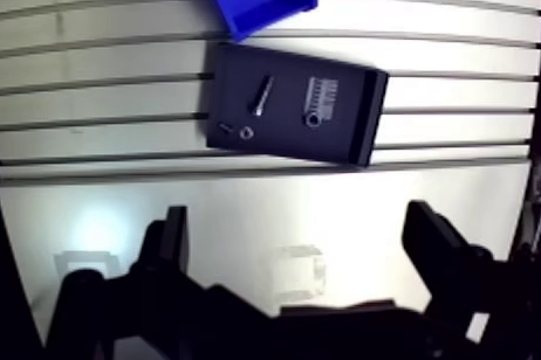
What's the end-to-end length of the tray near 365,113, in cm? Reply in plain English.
In the real world, the longest dimension of the tray near 365,113 is about 21.1 cm.
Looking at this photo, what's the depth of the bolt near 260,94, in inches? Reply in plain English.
The camera sees the bolt near 260,94 at a depth of 21.2 in.
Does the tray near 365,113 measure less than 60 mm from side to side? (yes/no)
No
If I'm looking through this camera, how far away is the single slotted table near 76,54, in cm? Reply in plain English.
The estimated depth of the single slotted table near 76,54 from the camera is 52.6 cm.
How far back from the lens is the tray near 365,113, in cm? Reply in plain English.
In camera coordinates, the tray near 365,113 has a depth of 53.7 cm.
